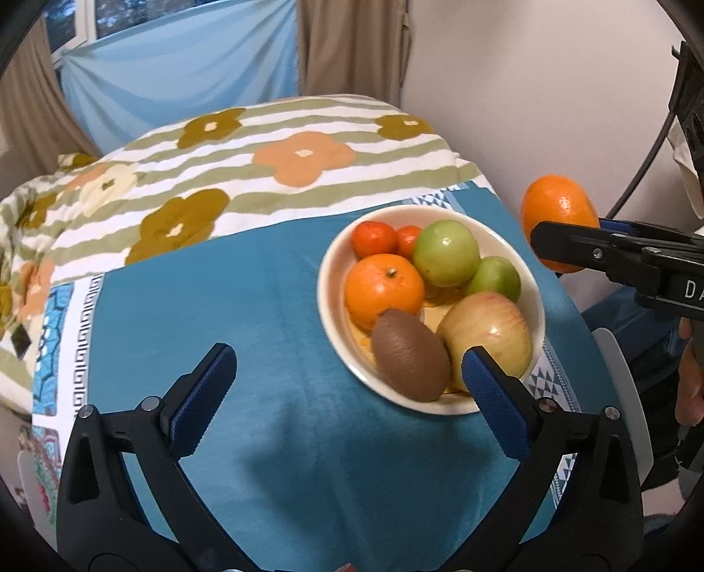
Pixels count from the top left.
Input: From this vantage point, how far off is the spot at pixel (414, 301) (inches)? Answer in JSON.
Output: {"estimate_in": 7.3}
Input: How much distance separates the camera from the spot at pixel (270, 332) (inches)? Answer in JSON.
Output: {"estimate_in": 8.3}
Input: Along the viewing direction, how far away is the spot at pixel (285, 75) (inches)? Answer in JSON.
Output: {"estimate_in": 43.8}
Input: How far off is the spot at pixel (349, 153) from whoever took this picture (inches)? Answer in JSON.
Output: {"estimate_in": 28.6}
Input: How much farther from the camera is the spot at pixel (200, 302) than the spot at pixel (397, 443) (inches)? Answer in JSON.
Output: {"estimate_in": 2.4}
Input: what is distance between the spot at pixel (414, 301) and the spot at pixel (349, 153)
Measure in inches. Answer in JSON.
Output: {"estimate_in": 25.6}
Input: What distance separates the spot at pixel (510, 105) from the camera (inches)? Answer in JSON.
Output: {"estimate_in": 25.2}
